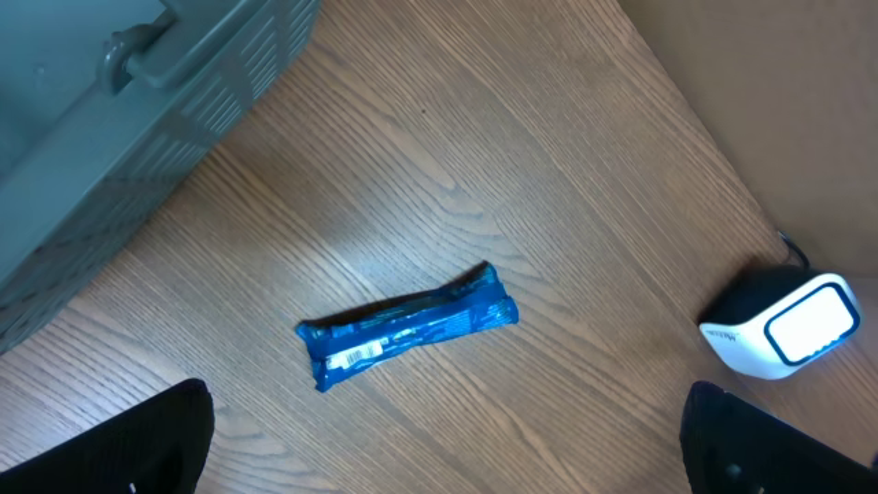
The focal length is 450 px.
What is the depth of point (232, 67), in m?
0.210
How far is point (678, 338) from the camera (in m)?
0.513
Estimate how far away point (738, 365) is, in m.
0.505
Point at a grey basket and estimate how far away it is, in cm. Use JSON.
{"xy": [124, 111], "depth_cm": 16.2}
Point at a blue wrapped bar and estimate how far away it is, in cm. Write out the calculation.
Position in the image: (409, 325)
Edges: (309, 358), (504, 288)
Span in pixels = √((504 - 309)² + (358 - 288)²) = 207 px
Physical span ≈ 18.4 cm
Distance = focal length × physical span / span in pixels = 450 × 18.4 / 207 = 40.0 cm
